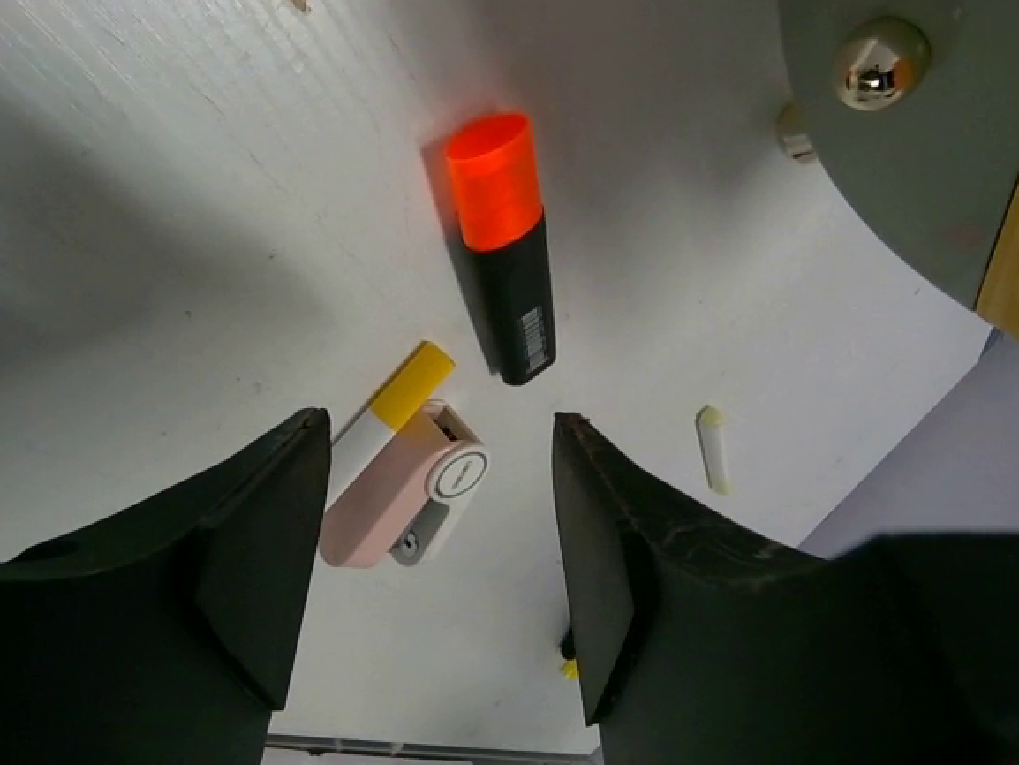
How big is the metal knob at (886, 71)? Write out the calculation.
Physical span: about 2.2 cm
Edges: (849, 34), (908, 93)
Apparent span = sqrt((908 - 849)^2 + (93 - 34)^2) = 83 px
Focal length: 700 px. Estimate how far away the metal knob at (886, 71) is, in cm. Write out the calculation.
Distance = focal length * physical span / apparent span = 700 * 2.2 / 83 = 18.6 cm
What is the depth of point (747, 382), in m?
0.421
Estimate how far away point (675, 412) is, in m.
0.385
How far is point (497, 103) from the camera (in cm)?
19.3
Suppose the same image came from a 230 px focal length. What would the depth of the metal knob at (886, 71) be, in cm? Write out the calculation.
Distance = focal length * physical span / apparent span = 230 * 2.2 / 83 = 6.1 cm
